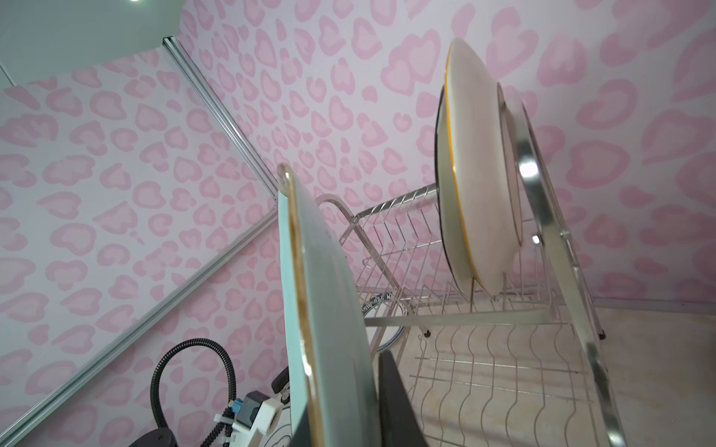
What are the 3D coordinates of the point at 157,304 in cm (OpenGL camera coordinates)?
(-52.0, -19.4, -65.3)

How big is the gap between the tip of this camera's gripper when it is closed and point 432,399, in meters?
0.49

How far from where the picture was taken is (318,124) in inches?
24.86

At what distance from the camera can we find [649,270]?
15.74 inches

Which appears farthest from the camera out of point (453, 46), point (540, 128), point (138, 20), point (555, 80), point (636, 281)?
point (138, 20)

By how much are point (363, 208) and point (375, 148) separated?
18.1cm

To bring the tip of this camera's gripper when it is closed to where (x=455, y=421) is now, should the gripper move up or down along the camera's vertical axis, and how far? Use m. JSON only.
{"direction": "down", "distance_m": 0.267}

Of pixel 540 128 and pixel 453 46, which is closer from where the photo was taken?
pixel 453 46

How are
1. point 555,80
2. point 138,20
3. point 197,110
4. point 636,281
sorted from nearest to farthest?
point 555,80 → point 636,281 → point 138,20 → point 197,110

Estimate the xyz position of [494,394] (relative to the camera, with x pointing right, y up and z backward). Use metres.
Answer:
(0.238, -0.272, -0.429)

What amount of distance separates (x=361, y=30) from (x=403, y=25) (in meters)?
0.08

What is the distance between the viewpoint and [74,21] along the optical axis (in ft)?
1.71

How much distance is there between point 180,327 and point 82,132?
0.52 m

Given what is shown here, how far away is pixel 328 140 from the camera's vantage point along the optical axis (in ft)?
2.11

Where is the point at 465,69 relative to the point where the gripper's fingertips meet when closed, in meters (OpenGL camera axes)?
(0.077, 0.152, -0.078)

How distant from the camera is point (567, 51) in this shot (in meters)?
0.32

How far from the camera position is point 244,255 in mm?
809

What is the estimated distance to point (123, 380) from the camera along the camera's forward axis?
597mm

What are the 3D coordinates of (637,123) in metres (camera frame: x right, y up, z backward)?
(0.360, 0.123, -0.319)

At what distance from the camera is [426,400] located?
48.6 cm

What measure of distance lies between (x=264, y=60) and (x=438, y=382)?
2.581 feet

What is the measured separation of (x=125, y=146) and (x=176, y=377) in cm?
58.9

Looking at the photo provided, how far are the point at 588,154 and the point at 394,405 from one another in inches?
18.38

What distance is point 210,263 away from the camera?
27.98 inches

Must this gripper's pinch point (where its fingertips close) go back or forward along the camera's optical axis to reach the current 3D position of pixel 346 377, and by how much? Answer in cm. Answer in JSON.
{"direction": "back", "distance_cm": 2.9}

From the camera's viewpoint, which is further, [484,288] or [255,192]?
[255,192]

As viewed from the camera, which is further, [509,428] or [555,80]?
[509,428]
